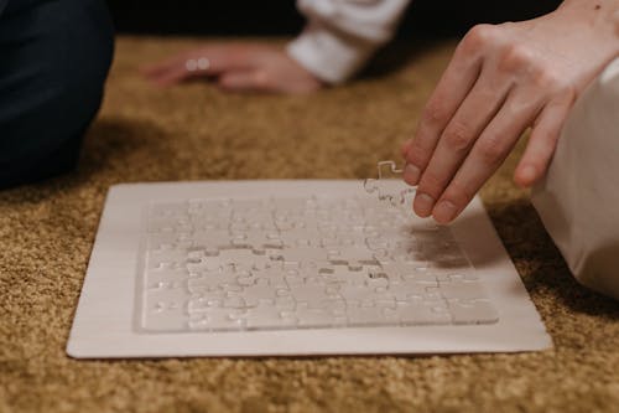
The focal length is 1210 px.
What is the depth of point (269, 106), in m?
0.892
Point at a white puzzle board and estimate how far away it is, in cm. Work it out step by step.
Pixel: (294, 277)
Opposite edges: (89, 266), (524, 288)
Size in pixels = sqrt((524 - 89)^2 + (288 - 266)^2) = 436 px
Actual size ≈ 22.4 cm
Distance = focal length * actual size / size in pixels = 1210 * 22.4 / 436 = 62.2 cm
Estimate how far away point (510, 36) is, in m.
0.609
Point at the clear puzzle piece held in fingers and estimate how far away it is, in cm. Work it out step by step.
Pixel: (390, 186)
Opposite edges: (376, 168), (410, 202)
Size in pixels = sqrt((410 - 376)^2 + (202 - 168)^2) = 48 px
Actual size ≈ 2.8 cm
Distance = focal length * actual size / size in pixels = 1210 * 2.8 / 48 = 70.6 cm
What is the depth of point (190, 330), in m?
0.582
